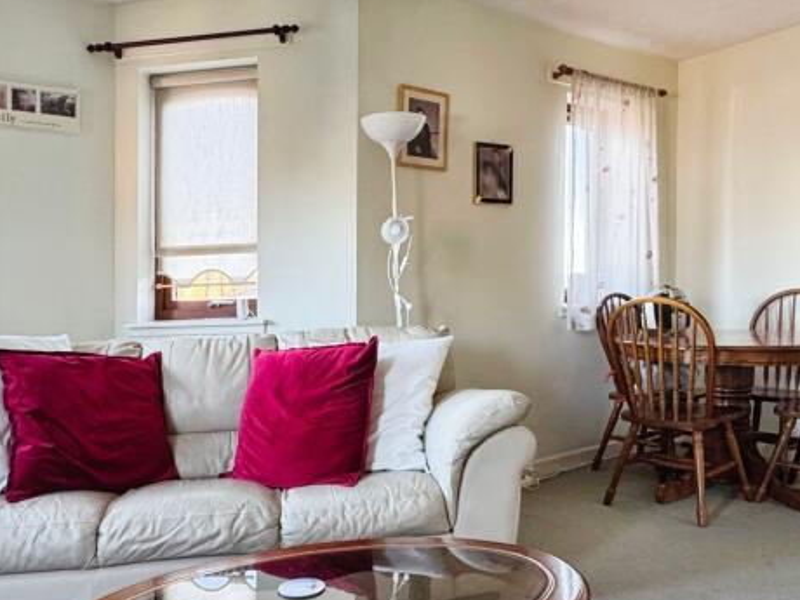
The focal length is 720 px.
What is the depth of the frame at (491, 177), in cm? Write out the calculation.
Endpoints: (494, 142), (493, 205)
Real size ≈ 31.1 cm
Size in the image = √((494 - 493)² + (205 - 142)²) = 63 px
Distance from the camera = focal length · real size / size in the image = 720 · 31.1 / 63 = 355.4 cm
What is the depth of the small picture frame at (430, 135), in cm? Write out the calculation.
Endpoints: (423, 87), (420, 168)
Real size ≈ 37.2 cm
Size in the image = √((423 - 420)² + (168 - 87)²) = 81 px
Distance from the camera = focal length · real size / size in the image = 720 · 37.2 / 81 = 330.7 cm
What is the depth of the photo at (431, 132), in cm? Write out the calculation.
Endpoints: (422, 87), (422, 169)
Real size ≈ 37.4 cm
Size in the image = 169 - 87 = 82 px
Distance from the camera = focal length · real size / size in the image = 720 · 37.4 / 82 = 328.4 cm
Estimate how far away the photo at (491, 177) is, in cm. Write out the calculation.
Endpoints: (494, 142), (493, 205)
Real size ≈ 31.1 cm
Size in the image = √((494 - 493)² + (205 - 142)²) = 63 px
Distance from the camera = focal length · real size / size in the image = 720 · 31.1 / 63 = 355.4 cm
